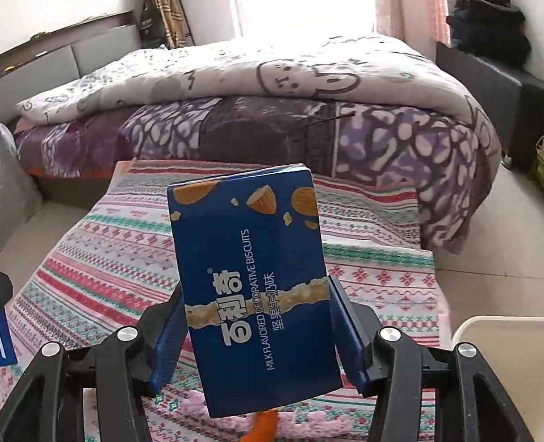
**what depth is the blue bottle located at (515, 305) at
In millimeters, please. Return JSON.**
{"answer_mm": null}

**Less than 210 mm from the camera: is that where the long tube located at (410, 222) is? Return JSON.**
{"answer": null}

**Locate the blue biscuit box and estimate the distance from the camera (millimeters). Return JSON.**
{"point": [257, 279], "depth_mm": 97}

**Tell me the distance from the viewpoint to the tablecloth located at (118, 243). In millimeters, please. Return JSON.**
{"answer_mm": 387}

